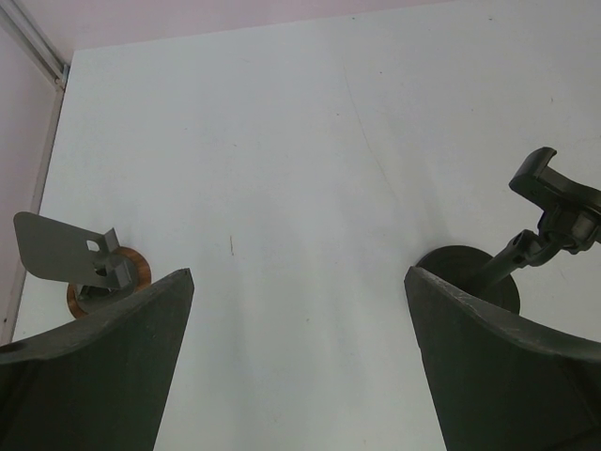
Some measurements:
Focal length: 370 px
### Euclidean distance, fingertips → the small black clamp holder @ (103, 272)?
29.1 cm.

